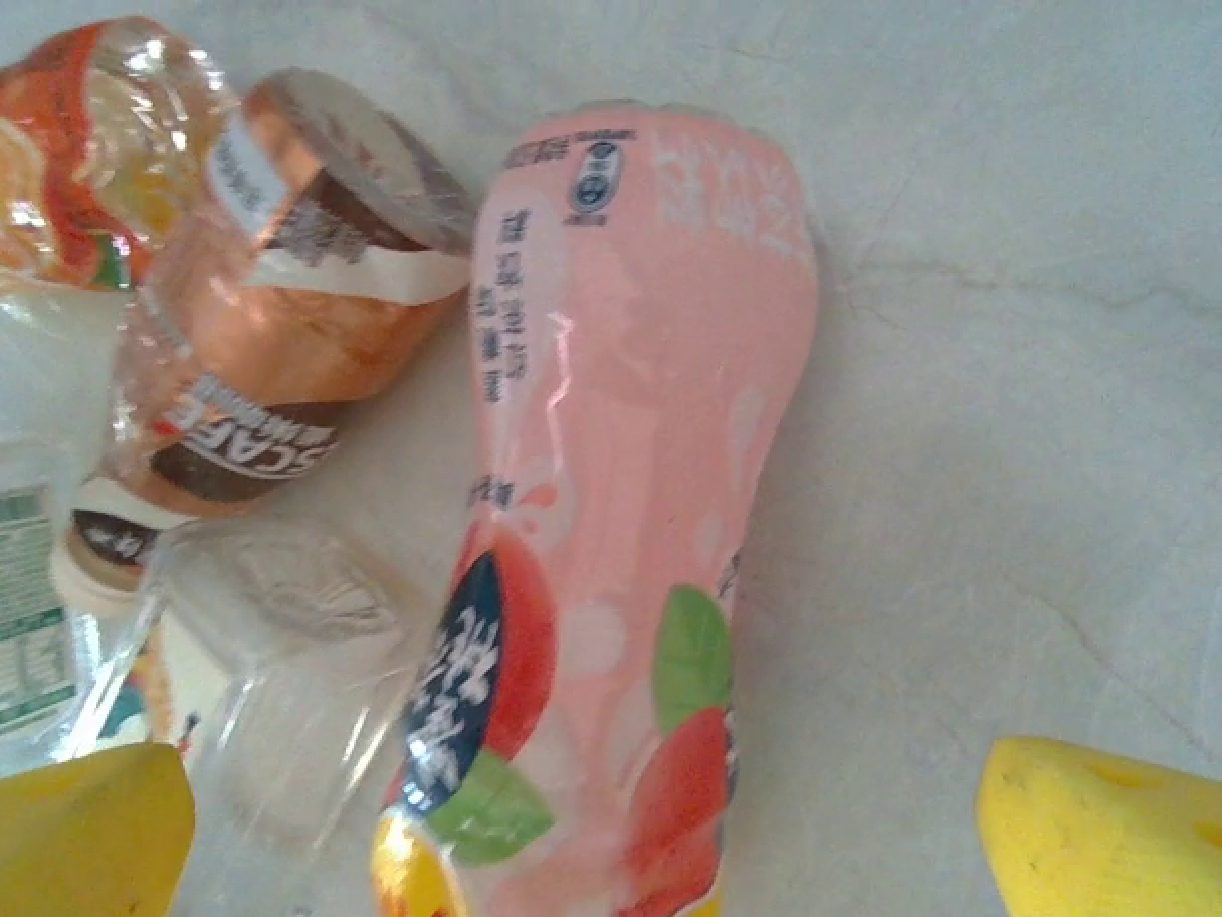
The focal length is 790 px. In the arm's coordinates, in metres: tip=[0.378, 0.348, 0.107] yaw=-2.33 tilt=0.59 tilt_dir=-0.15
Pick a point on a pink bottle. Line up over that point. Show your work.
Pink bottle: at (549, 833)
Where the gripper would land: (675, 696)
Offset right in the image ≈ -0.020 m
Offset up in the image ≈ -0.021 m
Image right, in the arm's axes = (cos(yaw), sin(yaw)) = (cos(-2.33), sin(-2.33)) = (-0.688, -0.725)
Image up, in the arm's axes = (-sin(yaw), cos(yaw)) = (0.725, -0.688)
Move = offset right × image right + offset up × image up = -0.020 × (-0.688, -0.725) + (-0.021) × (0.725, -0.688) = (-0.001, 0.029) m
Target = tip + move = (0.378, 0.348) + (-0.001, 0.029) = (0.377, 0.377) m
Distance to move = √((-0.001)² + 0.029²) = 0.029 m
Lined up before moving (within 0.02 m)? 0.029 ≥ 0.02, so no
